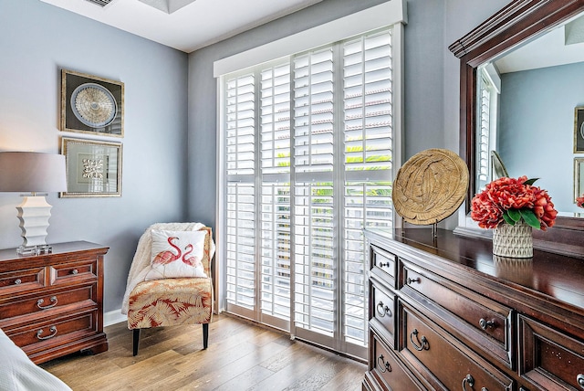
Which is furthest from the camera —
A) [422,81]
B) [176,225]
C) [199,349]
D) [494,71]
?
[176,225]

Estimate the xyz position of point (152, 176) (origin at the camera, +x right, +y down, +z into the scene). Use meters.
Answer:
(-1.38, -0.19, 3.60)

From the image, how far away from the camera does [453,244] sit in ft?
5.19

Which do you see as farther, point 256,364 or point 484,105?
point 256,364

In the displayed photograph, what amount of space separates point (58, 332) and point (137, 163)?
5.17 ft

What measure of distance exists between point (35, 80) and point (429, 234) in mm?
3096

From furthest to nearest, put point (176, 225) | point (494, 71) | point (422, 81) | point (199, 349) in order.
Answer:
point (176, 225)
point (199, 349)
point (422, 81)
point (494, 71)

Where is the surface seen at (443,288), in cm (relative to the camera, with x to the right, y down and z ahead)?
(53, 33, 128)

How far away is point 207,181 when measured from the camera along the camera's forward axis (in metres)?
3.69

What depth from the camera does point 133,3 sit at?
2.85 metres

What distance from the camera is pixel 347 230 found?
2621mm

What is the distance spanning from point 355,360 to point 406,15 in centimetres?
236

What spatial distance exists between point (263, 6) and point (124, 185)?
6.58 ft

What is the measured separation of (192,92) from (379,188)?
2.39 m

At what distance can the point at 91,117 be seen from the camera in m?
3.15

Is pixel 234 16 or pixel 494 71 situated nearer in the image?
pixel 494 71

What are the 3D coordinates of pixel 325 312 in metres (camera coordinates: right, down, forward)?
(0.25, 0.89, 2.75)

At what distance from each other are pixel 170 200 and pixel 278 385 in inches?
87.2

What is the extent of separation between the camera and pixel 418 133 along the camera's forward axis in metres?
2.34

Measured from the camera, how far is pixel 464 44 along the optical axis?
1.95 m

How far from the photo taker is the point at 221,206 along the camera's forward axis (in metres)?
3.55

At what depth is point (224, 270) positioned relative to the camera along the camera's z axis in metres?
3.57

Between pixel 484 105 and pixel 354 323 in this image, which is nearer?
pixel 484 105
